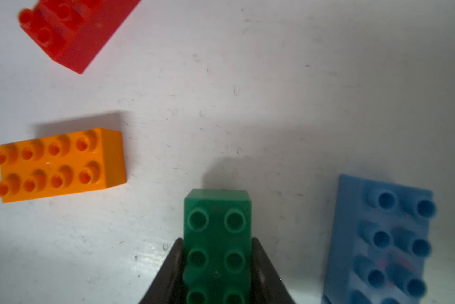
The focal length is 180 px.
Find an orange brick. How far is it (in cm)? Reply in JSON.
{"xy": [74, 162], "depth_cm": 9.9}
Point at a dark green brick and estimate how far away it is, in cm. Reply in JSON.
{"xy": [217, 210], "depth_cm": 8.3}
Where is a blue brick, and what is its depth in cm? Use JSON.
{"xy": [380, 250], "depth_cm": 8.6}
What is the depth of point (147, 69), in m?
0.12
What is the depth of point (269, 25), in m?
0.11
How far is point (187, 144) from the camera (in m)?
0.11
